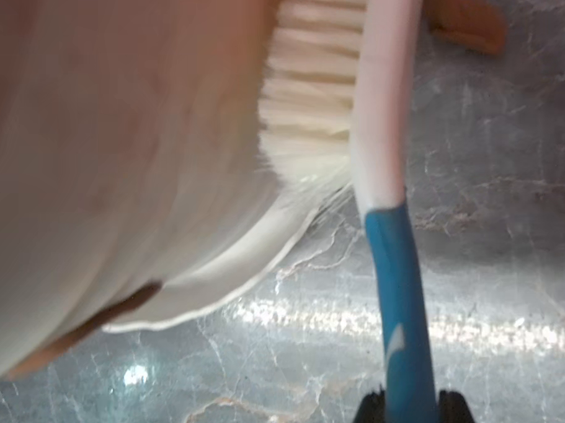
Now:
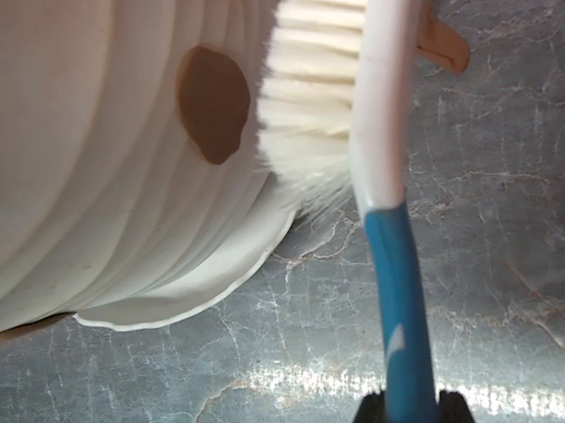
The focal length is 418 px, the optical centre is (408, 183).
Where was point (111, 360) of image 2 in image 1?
[73, 369]
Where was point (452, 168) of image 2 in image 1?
[478, 171]
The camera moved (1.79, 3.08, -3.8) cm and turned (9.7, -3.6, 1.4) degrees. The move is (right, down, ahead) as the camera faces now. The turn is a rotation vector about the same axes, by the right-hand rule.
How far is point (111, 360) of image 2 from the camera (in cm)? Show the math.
Match in image 1: (73, 369)
Lens distortion: small, but non-square pixels can throw off triangulation
Estimated depth ≈ 23.6 cm
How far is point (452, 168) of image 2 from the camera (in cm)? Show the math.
Match in image 1: (478, 171)
Lens distortion: small
Without the rotation = (478, 171) rotated by (-9.7, 3.6, -1.4) degrees = (507, 240)
Parallax in y = 240 - 168 = 72 px
Pixels from centre = 240 - 183 = 57 px
Depth = (focal length * move down - pixels from centre * move ahead) / parallax = (418 * 3.08 - 57 * (-3.8)) / 72 = (1287.44 - (-216.6)) / 72 = 1504.04 / 72 = 20.9 cm
